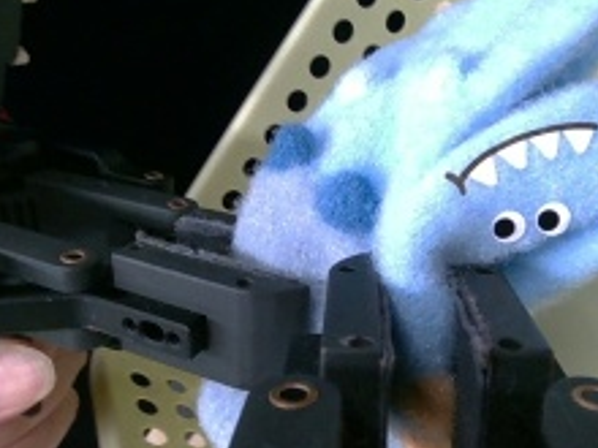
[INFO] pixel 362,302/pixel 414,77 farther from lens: pixel 414,77
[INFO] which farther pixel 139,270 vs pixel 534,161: pixel 139,270
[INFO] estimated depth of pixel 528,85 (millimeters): 87
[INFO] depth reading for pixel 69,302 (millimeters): 121
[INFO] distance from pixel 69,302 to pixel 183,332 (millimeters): 25
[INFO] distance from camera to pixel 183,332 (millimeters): 114
